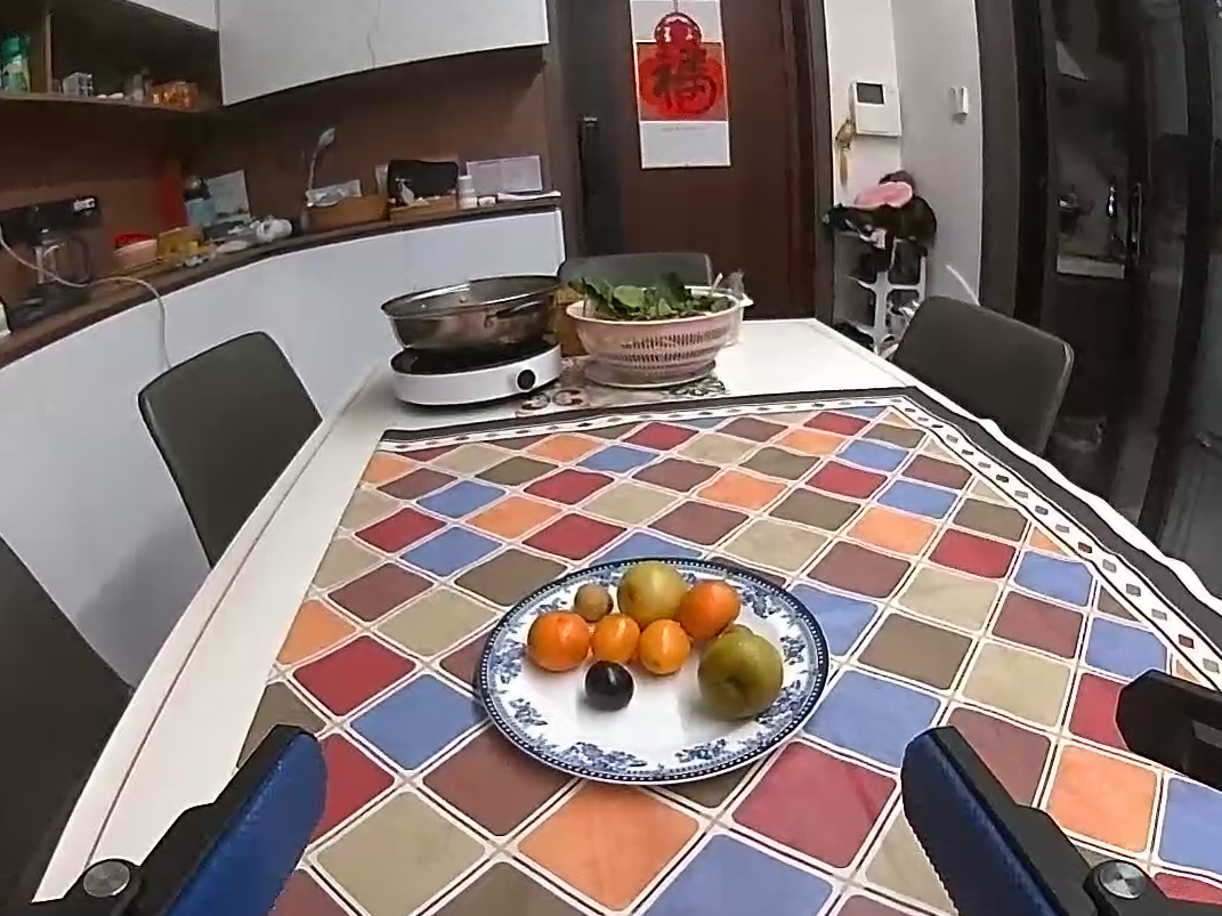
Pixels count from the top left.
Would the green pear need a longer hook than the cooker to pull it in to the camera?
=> no
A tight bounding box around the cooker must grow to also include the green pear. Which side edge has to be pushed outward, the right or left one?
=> right
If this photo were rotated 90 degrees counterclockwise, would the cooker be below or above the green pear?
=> below
